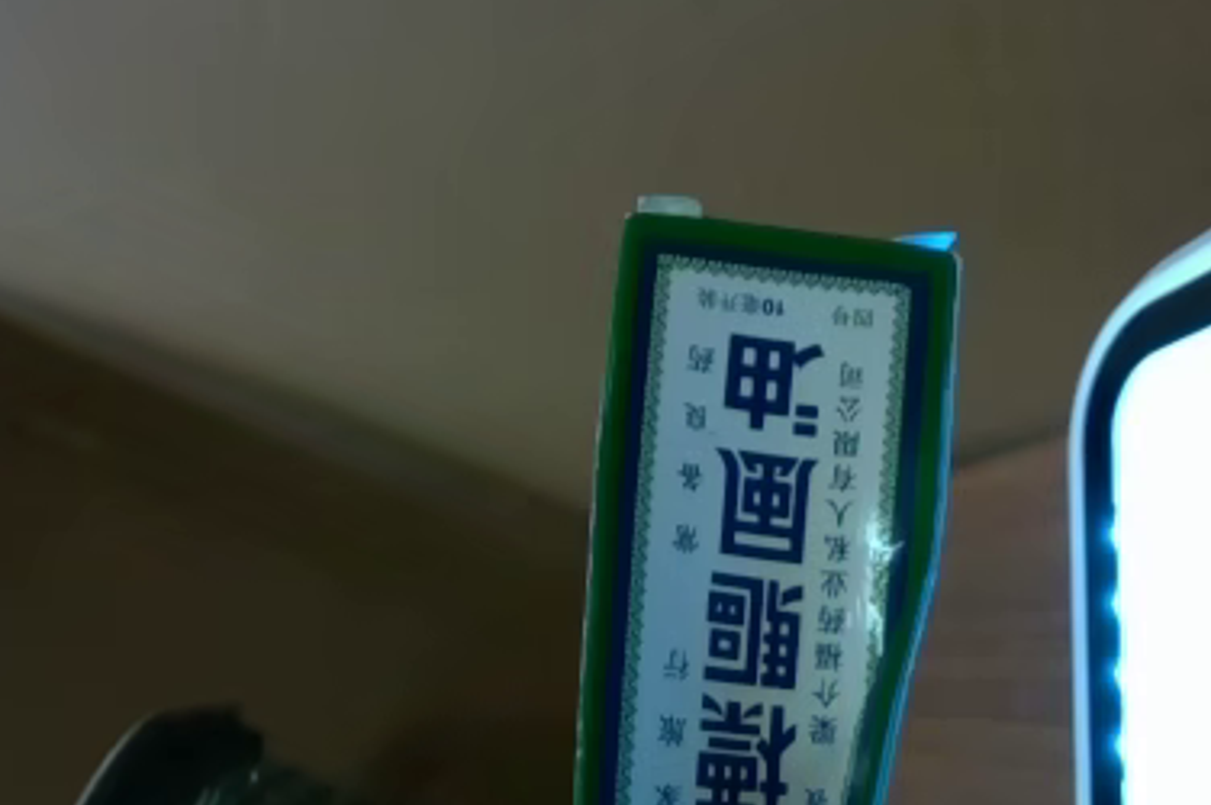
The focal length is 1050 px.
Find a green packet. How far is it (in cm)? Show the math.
Pixel: (781, 365)
Opposite edges: (585, 660), (902, 689)
Size in pixels = sqrt((902 - 585)^2 + (689 - 660)^2) = 318 px
Physical size: about 2.4 cm
Distance from the camera = focal length * physical size / size in pixels = 1050 * 2.4 / 318 = 7.9 cm
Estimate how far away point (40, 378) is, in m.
0.818
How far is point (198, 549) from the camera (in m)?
0.842
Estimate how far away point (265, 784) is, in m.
0.522
